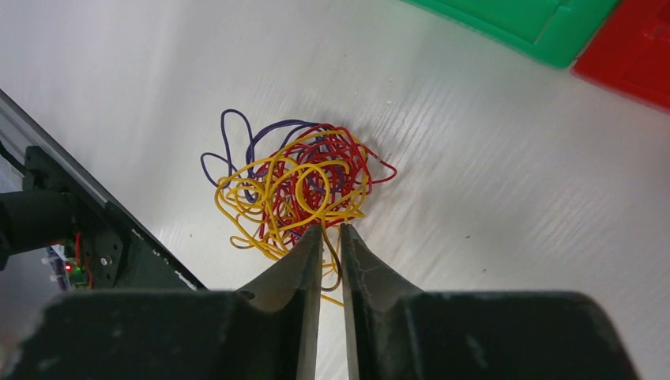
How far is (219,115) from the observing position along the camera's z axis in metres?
0.267

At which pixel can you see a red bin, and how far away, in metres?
(628, 55), 0.118 metres

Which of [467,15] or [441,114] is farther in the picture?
[441,114]

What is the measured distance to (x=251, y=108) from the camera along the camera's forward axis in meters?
0.251

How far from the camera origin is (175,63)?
281 mm

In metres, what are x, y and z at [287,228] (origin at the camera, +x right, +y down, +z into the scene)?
(-0.025, 0.020, 0.189)

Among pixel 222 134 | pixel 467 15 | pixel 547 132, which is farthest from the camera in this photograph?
pixel 222 134

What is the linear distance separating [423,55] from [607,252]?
13.7 cm

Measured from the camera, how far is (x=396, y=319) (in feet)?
0.135

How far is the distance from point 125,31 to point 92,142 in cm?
12.4

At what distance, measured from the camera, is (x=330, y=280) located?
240 mm

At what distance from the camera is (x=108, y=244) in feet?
1.147

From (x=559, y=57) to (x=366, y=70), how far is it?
103 mm

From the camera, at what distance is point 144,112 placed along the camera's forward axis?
1.011 ft

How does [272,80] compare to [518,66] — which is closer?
[518,66]

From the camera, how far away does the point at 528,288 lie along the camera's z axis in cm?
18.3

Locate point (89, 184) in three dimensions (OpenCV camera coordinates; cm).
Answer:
(-26.3, -0.7, 36.6)

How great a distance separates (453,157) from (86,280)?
41.5cm
